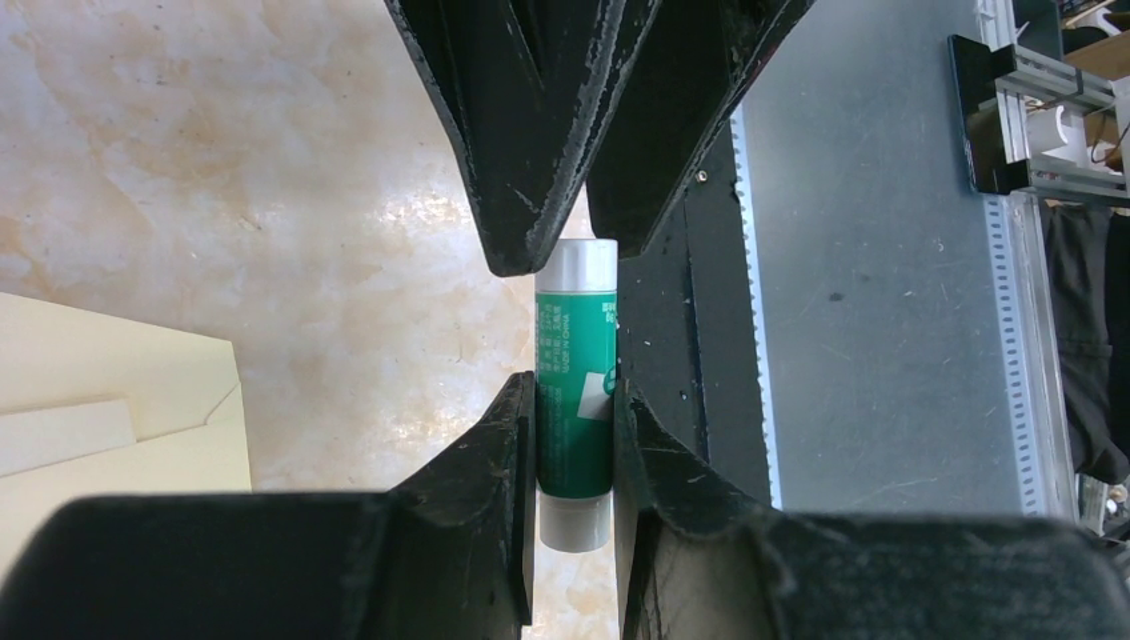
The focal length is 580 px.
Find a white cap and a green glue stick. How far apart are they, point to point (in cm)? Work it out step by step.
White cap: pixel (574, 519), depth ≈ 13.4 cm
Green glue stick: pixel (574, 283), depth ≈ 12.8 cm
Offset across the image ≈ 5.4 cm
Depth offset = 13.4 - 12.8 = 0.6 cm
Total distance = sqrt(offset across the image^2 + depth offset^2) = sqrt(5.4^2 + 0.6^2) = 5.4 cm
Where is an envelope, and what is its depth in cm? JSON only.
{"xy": [119, 387], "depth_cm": 23.2}
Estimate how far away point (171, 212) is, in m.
0.25
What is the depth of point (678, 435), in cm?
37.1
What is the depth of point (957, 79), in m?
0.59
